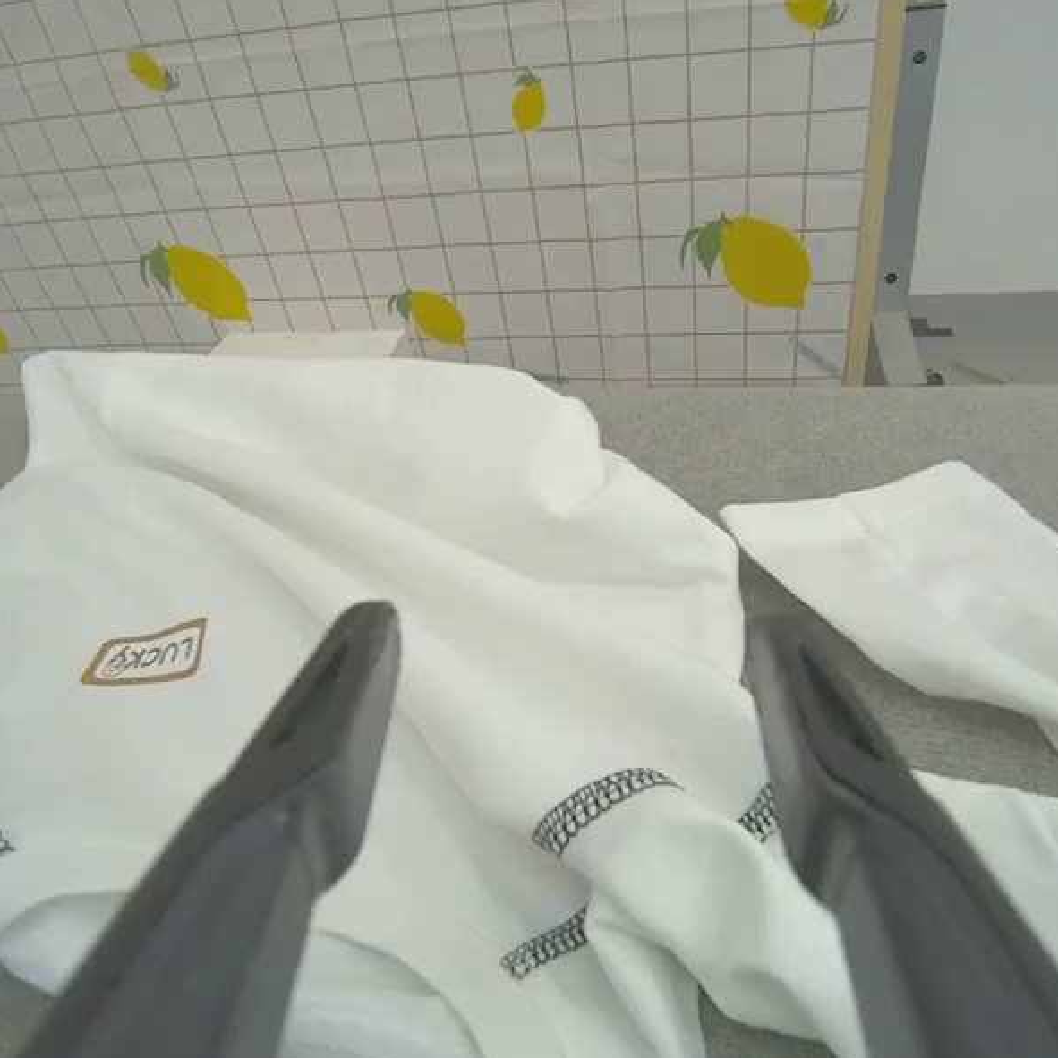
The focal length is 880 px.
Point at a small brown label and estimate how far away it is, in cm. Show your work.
Location: (154, 657)
Edges: (83, 674), (203, 645)
Span in pixels = sqrt((203 - 83)**2 + (674 - 645)**2) = 123 px
Actual span ~ 4.1 cm
Depth = focal length * actual span / span in pixels = 880 * 4.1 / 123 = 29.3 cm
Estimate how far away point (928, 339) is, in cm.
102.3
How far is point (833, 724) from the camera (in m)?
0.088
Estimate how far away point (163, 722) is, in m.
0.260
